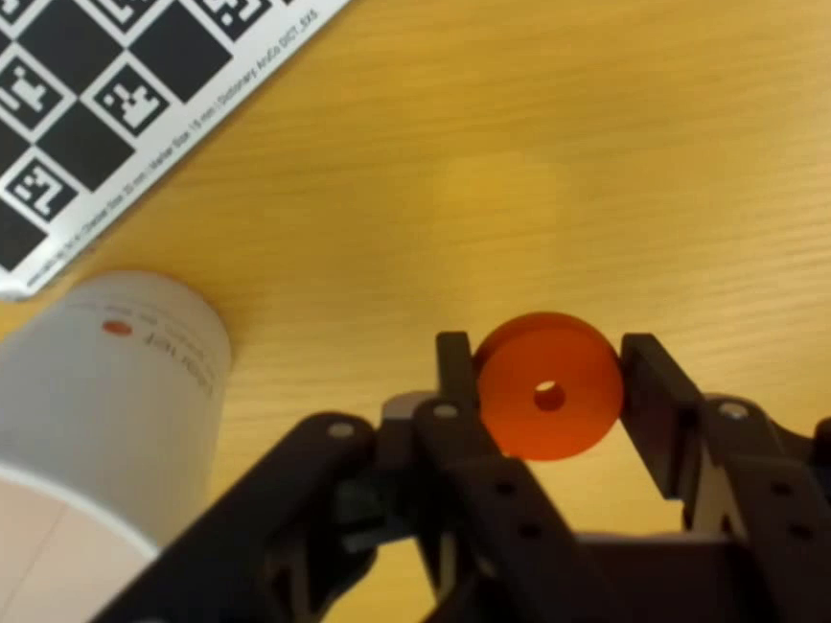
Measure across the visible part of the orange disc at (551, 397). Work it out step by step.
Real size ≈ 3.6 cm
Edges: (540, 311), (560, 459)
Size in the image = √((560 - 540)² + (459 - 311)²) = 149 px
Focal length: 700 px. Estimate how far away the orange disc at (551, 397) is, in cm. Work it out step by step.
Depth = focal length × real size / size in the image = 700 × 3.6 / 149 = 16.9 cm
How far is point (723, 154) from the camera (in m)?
0.216
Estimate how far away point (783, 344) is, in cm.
24.8
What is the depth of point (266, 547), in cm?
9.1
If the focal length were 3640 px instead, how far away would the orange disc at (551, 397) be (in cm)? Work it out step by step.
Depth = focal length × real size / size in the image = 3640 × 3.6 / 149 = 87.9 cm
